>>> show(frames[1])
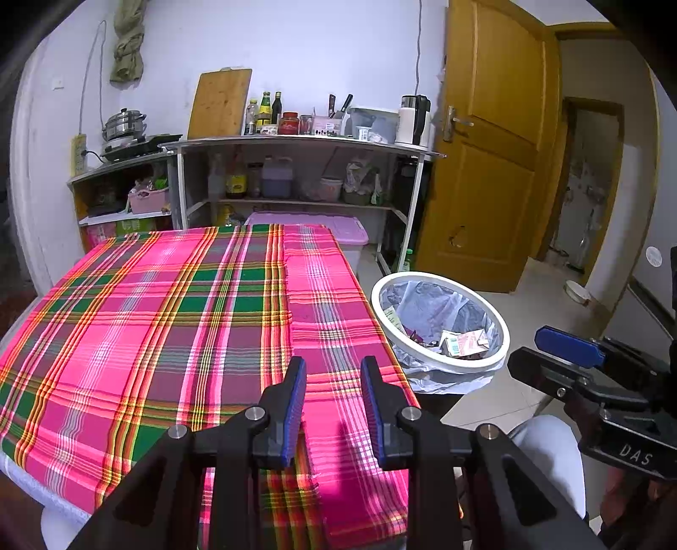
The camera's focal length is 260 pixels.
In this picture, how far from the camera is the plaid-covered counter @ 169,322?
Roughly 26.7 cm from the viewpoint.
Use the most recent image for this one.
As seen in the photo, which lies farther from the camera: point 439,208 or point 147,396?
It would be point 439,208.
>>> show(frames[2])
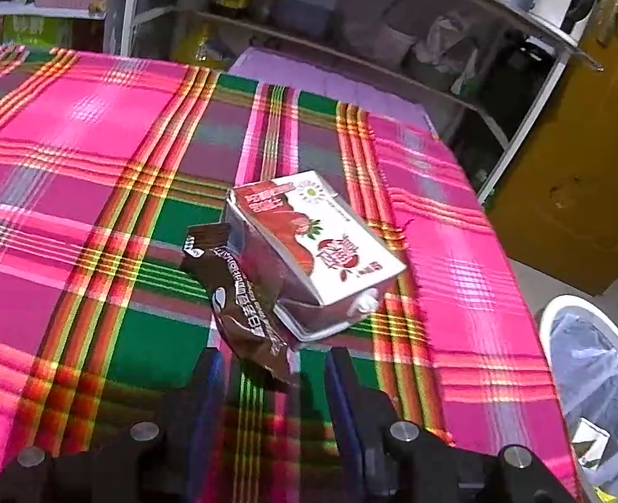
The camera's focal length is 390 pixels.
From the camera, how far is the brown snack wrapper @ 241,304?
Depth: 15.0 cm.
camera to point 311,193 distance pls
I'd estimate 18.4 cm.
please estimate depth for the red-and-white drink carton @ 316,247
About 15.9 cm.
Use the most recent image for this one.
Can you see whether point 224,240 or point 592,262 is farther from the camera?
Point 592,262 is farther.
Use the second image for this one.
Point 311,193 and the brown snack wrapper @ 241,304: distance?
They're about 6.6 cm apart.
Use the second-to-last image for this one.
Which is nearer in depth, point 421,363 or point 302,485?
point 302,485
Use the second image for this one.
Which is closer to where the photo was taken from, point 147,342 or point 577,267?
Looks like point 147,342.
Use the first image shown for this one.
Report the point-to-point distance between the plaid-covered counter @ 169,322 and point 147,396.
Looks like 11.0 cm.
